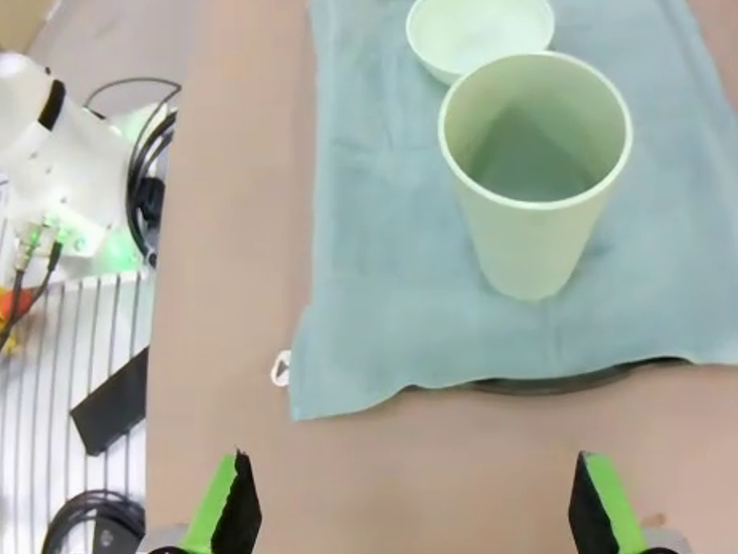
> Work out how far the point at <297, 21> is from the camera's viewpoint.
(a) 53.1 centimetres
(b) 88.1 centimetres
(a) 53.1 centimetres
> Let me check the distance from the point at <297, 21> to the point at <69, 296>.
(a) 7.3 centimetres
(b) 13.2 centimetres
(c) 23.6 centimetres
(d) 42.4 centimetres
(d) 42.4 centimetres
> which is deeper the point at <83, 428> or the point at <377, 484>
(a) the point at <377, 484>
(b) the point at <83, 428>
(b) the point at <83, 428>
> I want to know how far the point at <531, 93> is from the camera.
(a) 56.6 centimetres
(b) 13.8 centimetres
(c) 114.6 centimetres
(d) 28.0 centimetres
(d) 28.0 centimetres
> How far away from the viewer does the point at <69, 296> sit?
(a) 39.7 centimetres
(b) 65.7 centimetres
(c) 24.0 centimetres
(b) 65.7 centimetres
> Based on this photo, what's the distance between the point at <83, 428> and the point at <126, 315>?
(a) 3.1 centimetres
(b) 13.8 centimetres
(c) 1.4 centimetres
(d) 6.5 centimetres
(b) 13.8 centimetres
> Quick one: depth of the point at <126, 315>?
(a) 62.4 centimetres
(b) 131.9 centimetres
(a) 62.4 centimetres
